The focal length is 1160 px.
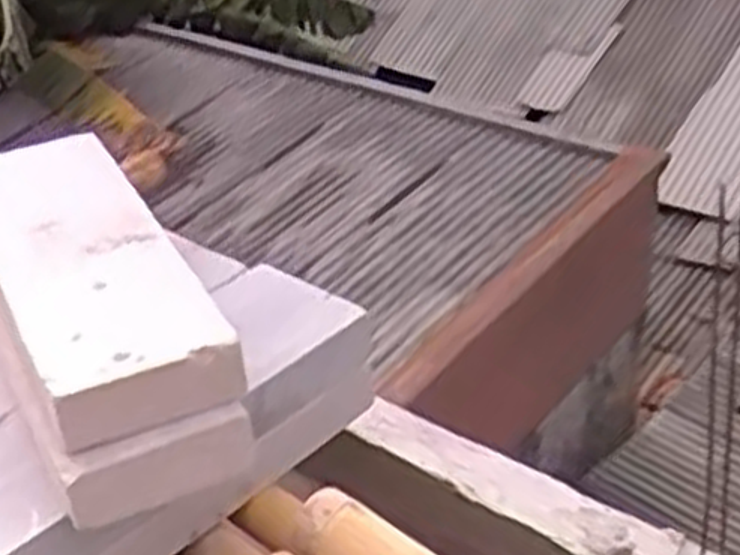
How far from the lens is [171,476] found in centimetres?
119.4

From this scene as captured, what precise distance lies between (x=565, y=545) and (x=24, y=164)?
823mm

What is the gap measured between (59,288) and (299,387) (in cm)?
31.1

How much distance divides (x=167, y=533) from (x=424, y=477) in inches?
18.03

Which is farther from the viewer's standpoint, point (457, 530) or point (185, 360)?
point (457, 530)

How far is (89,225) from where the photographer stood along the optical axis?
1.356 meters

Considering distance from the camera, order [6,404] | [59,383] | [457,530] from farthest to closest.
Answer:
[457,530] > [6,404] > [59,383]

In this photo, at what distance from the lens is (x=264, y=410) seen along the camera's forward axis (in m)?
1.363

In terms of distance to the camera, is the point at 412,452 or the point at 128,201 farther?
the point at 412,452

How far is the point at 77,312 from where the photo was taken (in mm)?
1201

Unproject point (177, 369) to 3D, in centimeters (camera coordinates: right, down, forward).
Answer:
(-18.8, 9.1, 112.2)

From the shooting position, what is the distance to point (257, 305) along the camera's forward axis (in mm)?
1459

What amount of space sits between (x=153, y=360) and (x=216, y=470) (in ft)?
0.486

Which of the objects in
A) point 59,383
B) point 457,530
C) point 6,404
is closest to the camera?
point 59,383

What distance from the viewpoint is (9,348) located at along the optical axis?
50.97 inches

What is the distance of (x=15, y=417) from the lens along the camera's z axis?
128.4cm

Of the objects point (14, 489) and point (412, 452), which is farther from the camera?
point (412, 452)

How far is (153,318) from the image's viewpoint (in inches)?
46.23

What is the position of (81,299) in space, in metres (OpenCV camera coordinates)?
(-0.308, 0.023, 1.223)

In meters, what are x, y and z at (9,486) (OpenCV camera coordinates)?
(-0.377, 0.219, 1.188)

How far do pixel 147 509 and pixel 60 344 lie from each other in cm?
19.4

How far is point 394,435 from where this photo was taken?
1592 millimetres

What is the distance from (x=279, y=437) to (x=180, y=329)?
0.311 meters
